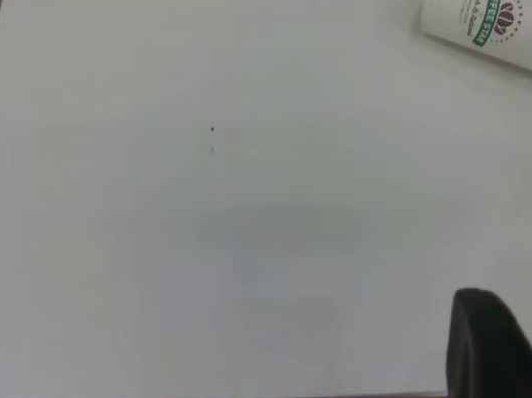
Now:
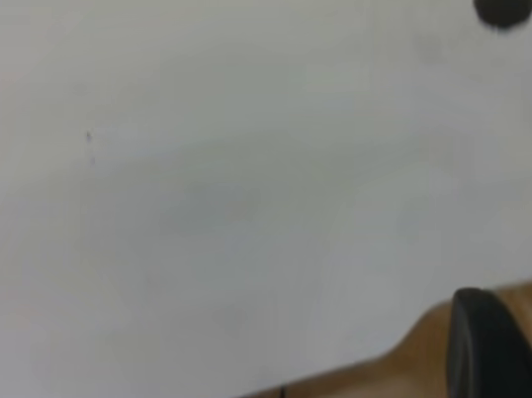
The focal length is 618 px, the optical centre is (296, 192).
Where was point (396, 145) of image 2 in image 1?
[501, 193]
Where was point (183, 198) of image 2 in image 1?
[285, 201]
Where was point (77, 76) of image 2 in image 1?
[213, 76]
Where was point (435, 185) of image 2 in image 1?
out of view
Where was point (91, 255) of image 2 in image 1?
[192, 235]
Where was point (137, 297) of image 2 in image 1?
[225, 282]
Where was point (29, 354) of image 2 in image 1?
[118, 312]
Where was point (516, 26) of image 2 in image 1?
out of view
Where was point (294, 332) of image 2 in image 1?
[368, 350]
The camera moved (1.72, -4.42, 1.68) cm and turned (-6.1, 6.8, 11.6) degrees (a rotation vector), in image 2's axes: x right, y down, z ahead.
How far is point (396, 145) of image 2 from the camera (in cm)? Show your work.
In image 1: (501, 193)
Lens distortion: small
With the camera's turn undone = (501, 193) rotated by (6.1, -6.8, -11.6) degrees = (414, 95)
Disparity in y = 95 − 145 = -50 px
Pixels from centre = 95 − 192 = -97 px
Depth = (focal length × move down − pixels from centre × move ahead) ÷ disparity = (618 × (-4.42) − (-97) × 1.68) ÷ (-50) = (-2731.56 − (-162.96)) ÷ (-50) = -2568.6 ÷ (-50) = 51.4 cm
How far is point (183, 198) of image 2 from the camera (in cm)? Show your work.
In image 1: (285, 201)
Lens distortion: small
With the camera's turn undone = (285, 201) rotated by (6.1, -6.8, -11.6) degrees = (207, 145)
Disparity in y = 145 − 198 = -53 px
Pixels from centre = 145 − 192 = -47 px
Depth = (focal length × move down − pixels from centre × move ahead) ÷ disparity = (618 × (-4.42) − (-47) × 1.68) ÷ (-53) = (-2731.56 − (-78.96)) ÷ (-53) = -2652.6 ÷ (-53) = 50.0 cm
